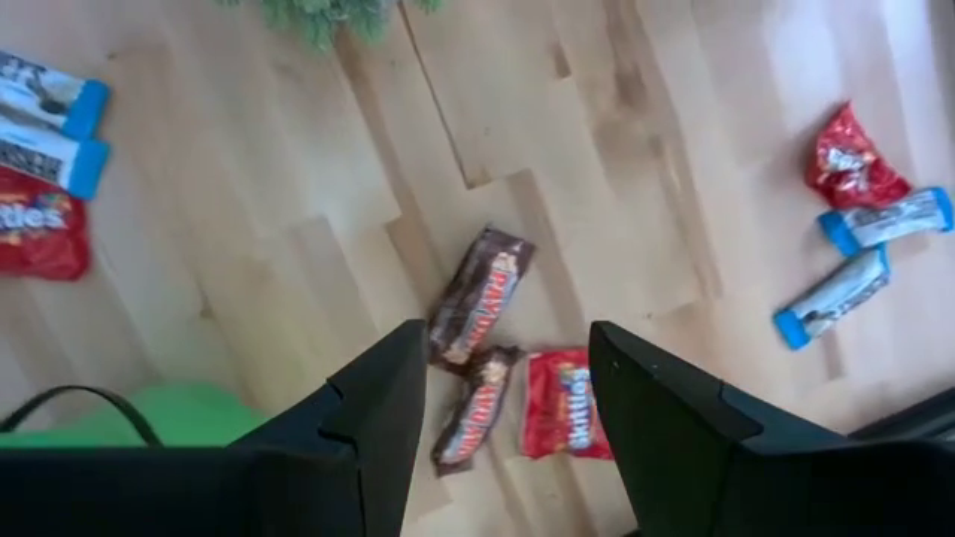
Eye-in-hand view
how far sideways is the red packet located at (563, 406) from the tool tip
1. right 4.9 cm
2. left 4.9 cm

1

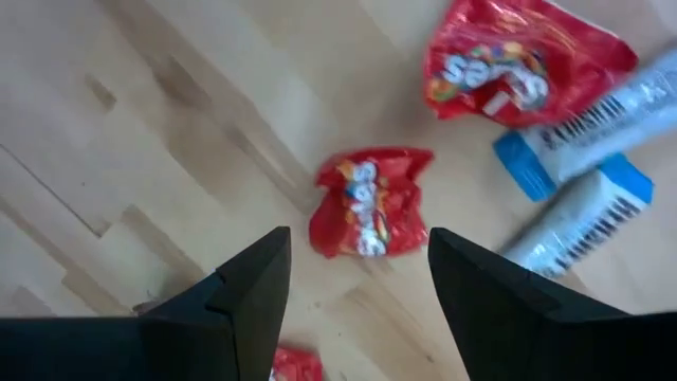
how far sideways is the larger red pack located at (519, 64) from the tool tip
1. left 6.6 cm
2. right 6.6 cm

2

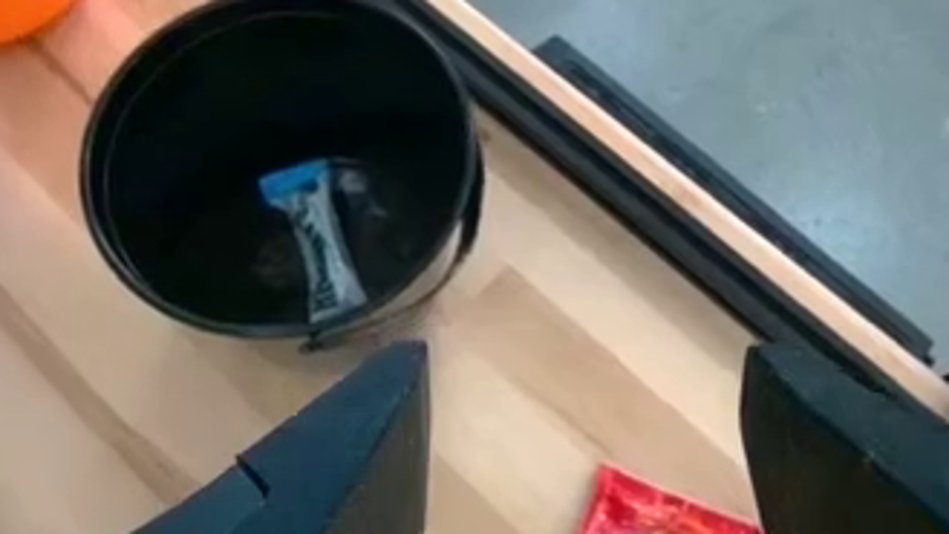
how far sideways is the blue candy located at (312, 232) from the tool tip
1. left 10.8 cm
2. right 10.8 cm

1

